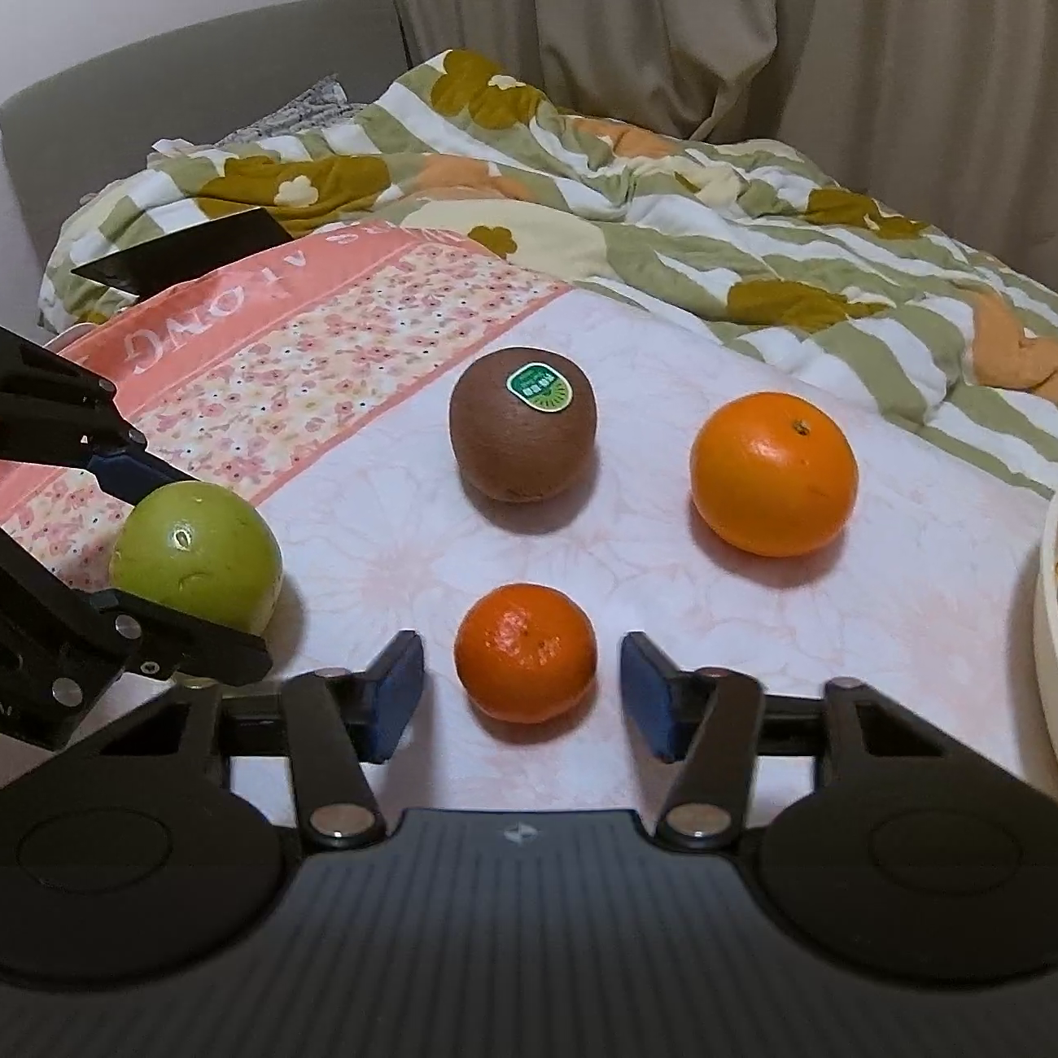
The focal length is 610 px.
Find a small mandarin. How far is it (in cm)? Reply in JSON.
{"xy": [526, 652], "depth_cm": 14.7}
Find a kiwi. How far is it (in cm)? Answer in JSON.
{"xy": [524, 424], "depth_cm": 19.4}
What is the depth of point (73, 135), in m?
0.823
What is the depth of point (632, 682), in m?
0.130
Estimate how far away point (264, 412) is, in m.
0.260
